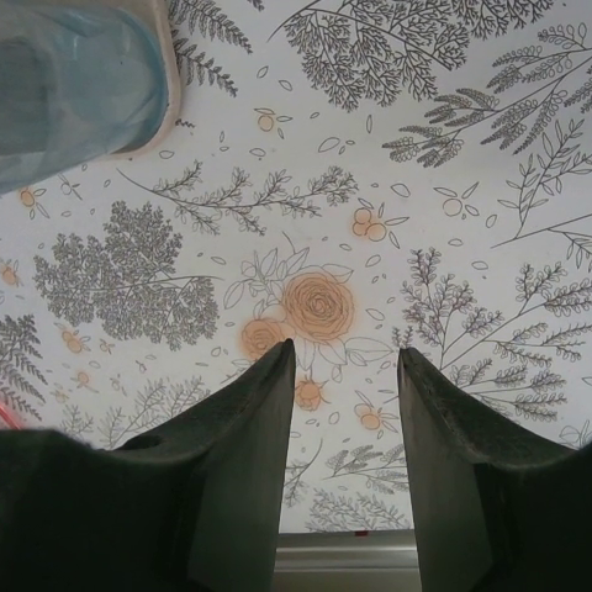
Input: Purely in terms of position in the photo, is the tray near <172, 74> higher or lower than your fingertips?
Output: Higher.
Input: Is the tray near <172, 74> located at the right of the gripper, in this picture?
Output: No.
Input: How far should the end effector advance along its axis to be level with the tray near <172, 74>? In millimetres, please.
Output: 133mm.
